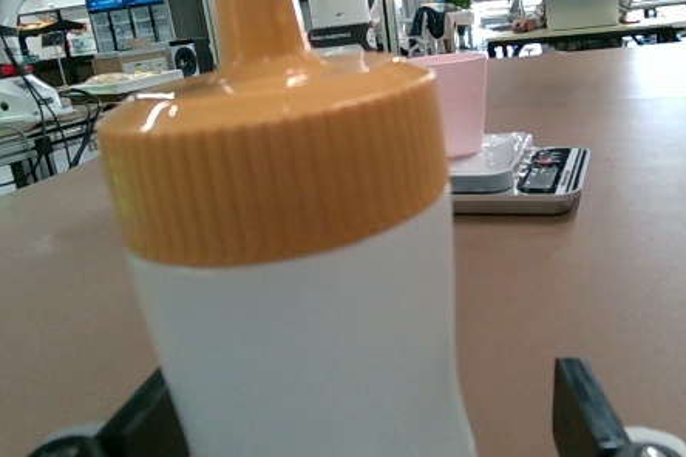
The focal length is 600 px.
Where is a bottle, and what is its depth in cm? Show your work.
Location: (297, 289)
Opposite edges: (109, 191), (443, 148)
Apparent size = √((443 − 109)² + (191 − 148)²) = 337 px
True size ≈ 5.0 cm
Distance = focal length × true size ÷ apparent size = 600 × 5.0 ÷ 337 = 8.9 cm
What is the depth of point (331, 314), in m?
0.084
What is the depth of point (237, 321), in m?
0.083
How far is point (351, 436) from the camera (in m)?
0.090
